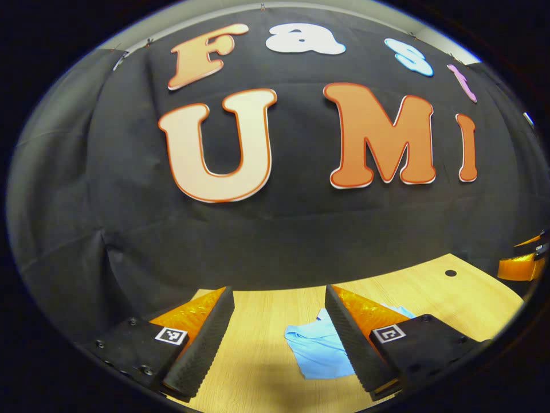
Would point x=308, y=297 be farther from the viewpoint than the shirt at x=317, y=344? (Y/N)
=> Y
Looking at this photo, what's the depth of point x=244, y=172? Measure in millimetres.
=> 414
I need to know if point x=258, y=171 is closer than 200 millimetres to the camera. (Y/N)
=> N
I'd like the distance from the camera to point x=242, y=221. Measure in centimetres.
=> 46.8
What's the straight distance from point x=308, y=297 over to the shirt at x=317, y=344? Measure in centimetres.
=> 23.8
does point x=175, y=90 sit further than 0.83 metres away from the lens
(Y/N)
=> N
